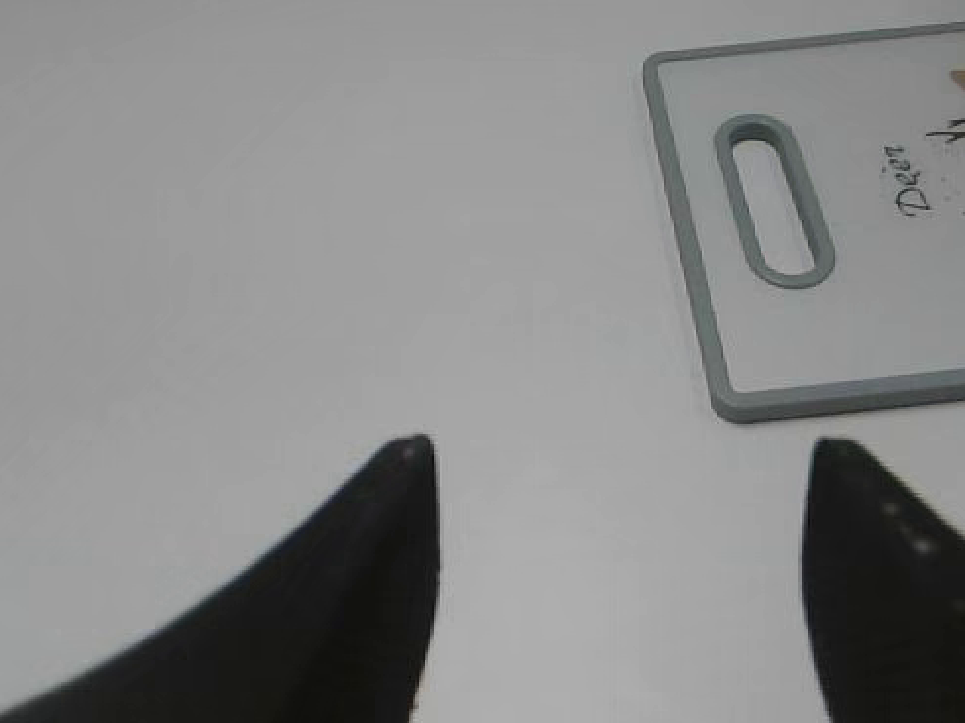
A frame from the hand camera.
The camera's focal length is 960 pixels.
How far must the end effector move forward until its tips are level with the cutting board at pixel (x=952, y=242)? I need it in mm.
307 mm
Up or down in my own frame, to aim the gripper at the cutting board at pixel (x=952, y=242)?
down
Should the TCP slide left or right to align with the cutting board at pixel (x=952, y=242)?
right
